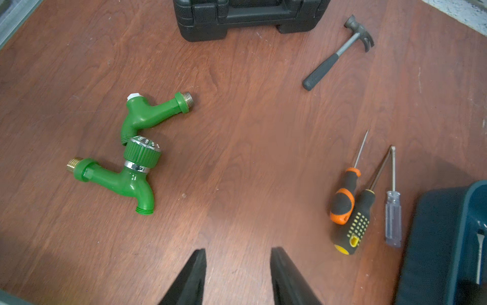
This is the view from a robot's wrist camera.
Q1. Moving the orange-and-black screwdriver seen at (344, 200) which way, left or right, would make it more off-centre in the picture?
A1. right

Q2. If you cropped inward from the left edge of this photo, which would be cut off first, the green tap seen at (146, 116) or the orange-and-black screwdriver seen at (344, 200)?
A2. the green tap

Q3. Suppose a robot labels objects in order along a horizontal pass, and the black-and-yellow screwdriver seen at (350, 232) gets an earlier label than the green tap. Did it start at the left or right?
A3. right

